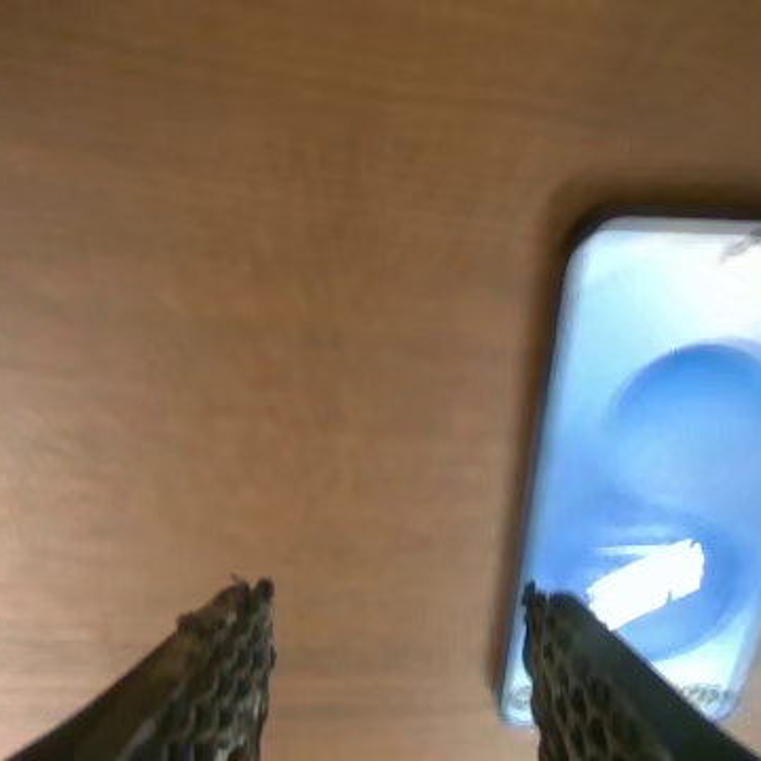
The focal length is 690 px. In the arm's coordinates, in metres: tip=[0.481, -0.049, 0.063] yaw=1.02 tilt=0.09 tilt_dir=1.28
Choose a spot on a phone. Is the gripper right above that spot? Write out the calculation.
Phone: at (730, 316)
Where the gripper would land: (384, 391)
Gap right in the picture ≈ 0.075 m
Gap up in the picture ≈ 0.021 m
Picture right, in the arm's axes = (cos(yaw), sin(yaw)) = (cos(1.02), sin(1.02)) = (0.523, 0.852)
Picture up, in the arm's axes = (-sin(yaw), cos(yaw)) = (-0.852, 0.523)
Move = gap right × picture right + gap up × picture up = 0.075 × (0.523, 0.852) + 0.021 × (-0.852, 0.523) = (0.021, 0.075) m
Goal = tip + move = (0.481, -0.049) + (0.021, 0.075) = (0.502, 0.026) m
Length of the move = √(0.021² + 0.075²) = 0.078 m
Lined up (within 0.02 m)? 0.078 ≥ 0.02, so no
